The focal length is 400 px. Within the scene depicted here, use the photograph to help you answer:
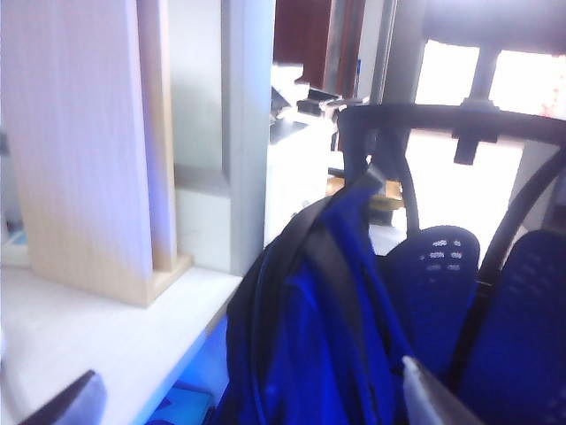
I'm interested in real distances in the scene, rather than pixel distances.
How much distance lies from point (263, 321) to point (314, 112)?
79.7 cm

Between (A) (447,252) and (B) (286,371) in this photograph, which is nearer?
(B) (286,371)

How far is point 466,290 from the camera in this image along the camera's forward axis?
67.8cm

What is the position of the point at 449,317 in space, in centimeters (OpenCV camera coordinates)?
(27.4, 17.9, 69.4)

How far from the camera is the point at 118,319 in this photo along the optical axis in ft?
1.722

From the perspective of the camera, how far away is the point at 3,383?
0.416 meters

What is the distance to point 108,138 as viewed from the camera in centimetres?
48.3

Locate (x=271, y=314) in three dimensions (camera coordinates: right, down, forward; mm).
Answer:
(-18, 93, 367)

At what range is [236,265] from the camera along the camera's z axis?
63.8cm

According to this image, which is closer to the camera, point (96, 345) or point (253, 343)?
point (253, 343)

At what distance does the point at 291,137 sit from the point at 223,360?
427 mm

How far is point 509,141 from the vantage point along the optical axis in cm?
81.2

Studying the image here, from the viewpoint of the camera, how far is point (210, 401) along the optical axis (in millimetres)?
748

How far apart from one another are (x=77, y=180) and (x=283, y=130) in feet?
1.368

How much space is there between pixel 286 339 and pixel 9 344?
34.2 centimetres

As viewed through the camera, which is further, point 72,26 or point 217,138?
point 217,138

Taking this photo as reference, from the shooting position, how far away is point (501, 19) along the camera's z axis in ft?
2.374

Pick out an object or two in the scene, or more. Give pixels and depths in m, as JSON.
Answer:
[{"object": "backpack", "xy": [309, 336], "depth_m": 0.376}]
